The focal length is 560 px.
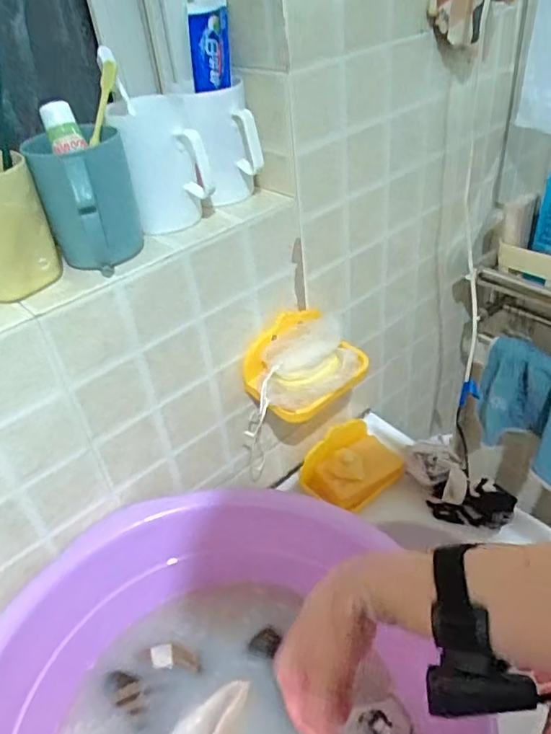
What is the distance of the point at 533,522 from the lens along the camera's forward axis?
712mm

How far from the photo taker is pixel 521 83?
0.732m

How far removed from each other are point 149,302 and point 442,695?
1.298 feet

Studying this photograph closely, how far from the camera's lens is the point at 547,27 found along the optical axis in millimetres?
702

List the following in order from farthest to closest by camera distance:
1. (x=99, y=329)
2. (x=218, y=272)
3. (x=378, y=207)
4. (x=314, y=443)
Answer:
1. (x=314, y=443)
2. (x=378, y=207)
3. (x=218, y=272)
4. (x=99, y=329)

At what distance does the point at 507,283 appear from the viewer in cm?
81.0

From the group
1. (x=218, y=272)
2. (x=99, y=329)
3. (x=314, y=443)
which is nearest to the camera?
(x=99, y=329)

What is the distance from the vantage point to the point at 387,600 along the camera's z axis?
0.388 meters

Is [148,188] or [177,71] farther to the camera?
[177,71]

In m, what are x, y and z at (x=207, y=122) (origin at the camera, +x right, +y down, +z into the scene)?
(-0.066, -0.238, 0.546)

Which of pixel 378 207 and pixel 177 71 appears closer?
pixel 177 71

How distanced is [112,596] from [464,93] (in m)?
0.717

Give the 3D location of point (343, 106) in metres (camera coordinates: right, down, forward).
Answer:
(0.072, -0.276, 0.595)

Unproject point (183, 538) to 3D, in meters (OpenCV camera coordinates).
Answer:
(-0.098, 0.184, 0.602)

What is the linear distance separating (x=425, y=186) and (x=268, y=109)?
0.265 meters

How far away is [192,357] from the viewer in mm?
597

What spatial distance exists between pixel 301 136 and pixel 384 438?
0.446m

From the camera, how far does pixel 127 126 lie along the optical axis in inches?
20.92

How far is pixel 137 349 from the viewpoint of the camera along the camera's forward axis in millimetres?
545

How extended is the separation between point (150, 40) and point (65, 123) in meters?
0.173

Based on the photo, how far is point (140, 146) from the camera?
531mm

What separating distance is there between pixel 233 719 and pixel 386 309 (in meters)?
0.535

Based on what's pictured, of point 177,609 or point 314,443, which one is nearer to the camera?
point 177,609
